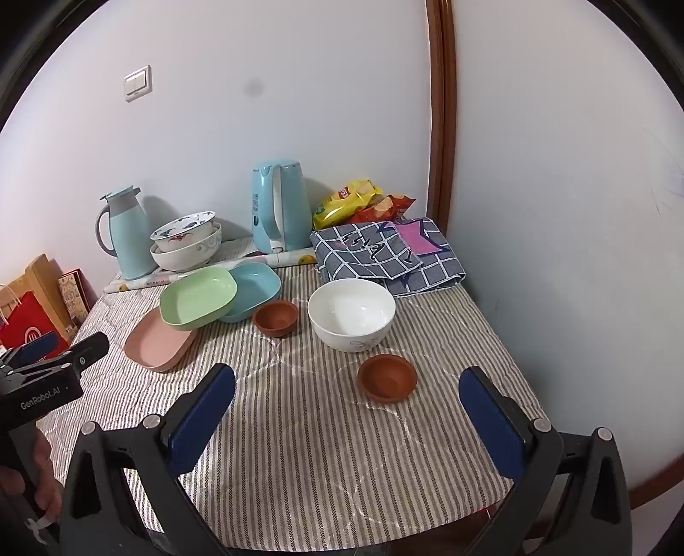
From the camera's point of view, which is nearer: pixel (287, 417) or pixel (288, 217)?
pixel (287, 417)
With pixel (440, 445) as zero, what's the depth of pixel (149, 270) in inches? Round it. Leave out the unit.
12
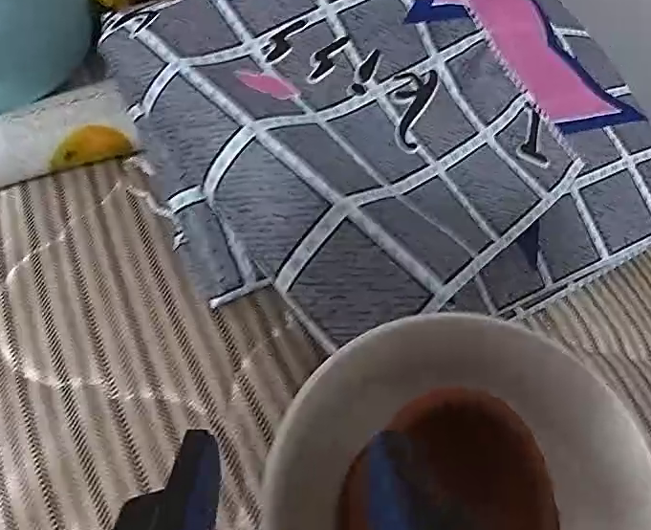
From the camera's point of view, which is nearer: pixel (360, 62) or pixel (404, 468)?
pixel (404, 468)
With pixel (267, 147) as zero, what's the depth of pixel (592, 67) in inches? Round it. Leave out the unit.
4
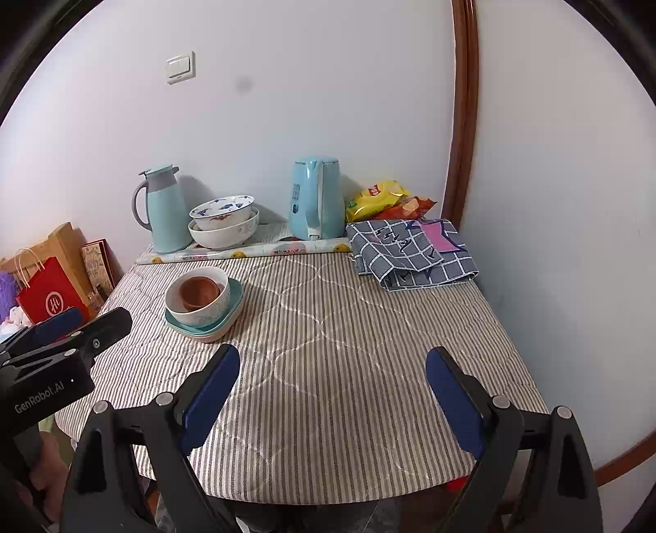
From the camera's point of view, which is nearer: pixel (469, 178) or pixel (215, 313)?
pixel (215, 313)
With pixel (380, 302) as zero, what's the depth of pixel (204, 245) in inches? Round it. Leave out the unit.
4
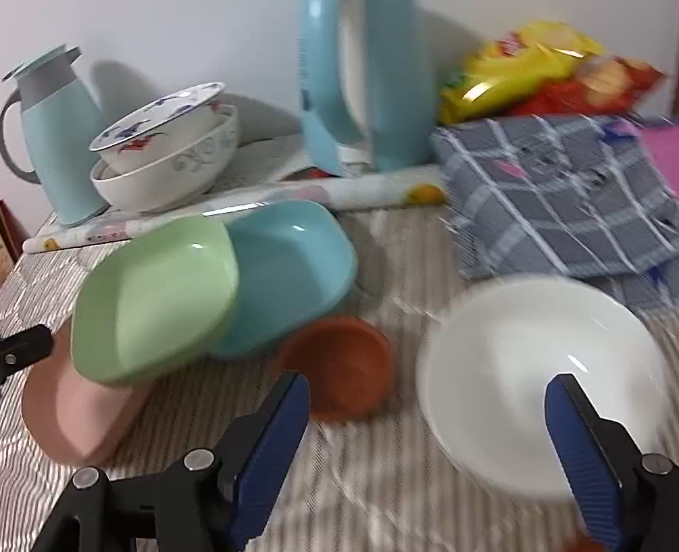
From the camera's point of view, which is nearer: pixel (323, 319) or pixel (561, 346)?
pixel (561, 346)
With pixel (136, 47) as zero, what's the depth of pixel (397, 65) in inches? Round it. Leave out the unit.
-5
